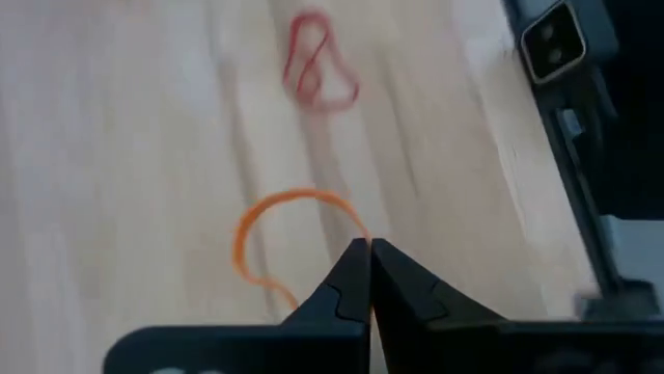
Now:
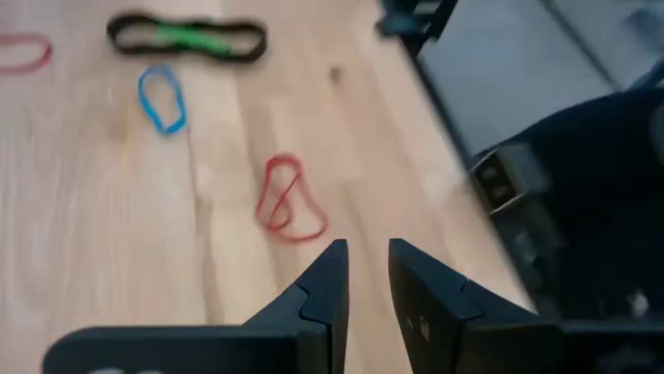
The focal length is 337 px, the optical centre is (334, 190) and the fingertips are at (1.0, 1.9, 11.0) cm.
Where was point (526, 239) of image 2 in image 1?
[574, 113]
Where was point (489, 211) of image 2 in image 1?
[534, 82]
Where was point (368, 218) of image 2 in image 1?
[404, 85]
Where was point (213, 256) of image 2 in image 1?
[243, 131]
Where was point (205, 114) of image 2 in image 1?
out of view
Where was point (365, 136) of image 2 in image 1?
out of view
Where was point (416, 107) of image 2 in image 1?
out of view
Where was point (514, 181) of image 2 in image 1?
[580, 37]
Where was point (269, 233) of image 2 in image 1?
[298, 100]
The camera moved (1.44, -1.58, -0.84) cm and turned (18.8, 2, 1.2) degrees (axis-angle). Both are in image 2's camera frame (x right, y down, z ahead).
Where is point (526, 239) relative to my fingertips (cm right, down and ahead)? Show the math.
In image 1: (574, 113)
Lens distortion: small
With the camera's turn undone = (574, 113) rotated by (-18.8, -2, -1.2) degrees = (551, 221)
Shift in x = 551 - 526 = 25 px
Pixels from centre = 551 - 334 = 217 px
Depth = (focal length · move right - pixels from centre · move ahead) / shift = (337 · 1.44 - 217 · (-0.84)) / 25 = (485.28 - (-182.28)) / 25 = 667.56 / 25 = 26.7 cm
Right of the camera = (x - centre x) · depth / focal length = (526 - 334) · 26.7 / 337 = 15.2 cm
Down from the camera = (y - centre y) · depth / focal length = (239 - 190) · 26.7 / 337 = 3.9 cm
From the fingertips = (right, down, depth) - fingertips = (15.2, 3.9, 26.7) - (1.0, 1.9, 11.0) = (14.2, 2.0, 15.7) cm
Between the fingers? no
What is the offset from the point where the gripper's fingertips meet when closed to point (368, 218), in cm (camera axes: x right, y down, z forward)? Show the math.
In image 1: (404, 85)
Lens distortion: small
With the camera's turn undone = (404, 85) rotated by (-18.8, -2, -1.2) degrees = (388, 198)
Shift in x = 388 - 368 = 20 px
Pixels from centre = 388 - 334 = 54 px
Depth = (focal length · move right - pixels from centre · move ahead) / shift = (337 · 1.44 - 54 · (-0.84)) / 20 = (485.28 - (-45.36)) / 20 = 530.64 / 20 = 26.5 cm
Right of the camera = (x - centre x) · depth / focal length = (368 - 334) · 26.5 / 337 = 2.7 cm
Down from the camera = (y - centre y) · depth / focal length = (218 - 190) · 26.5 / 337 = 2.2 cm
From the fingertips = (right, down, depth) - fingertips = (2.7, 2.2, 26.5) - (1.0, 1.9, 11.0) = (1.7, 0.3, 15.5) cm
Between the fingers? no
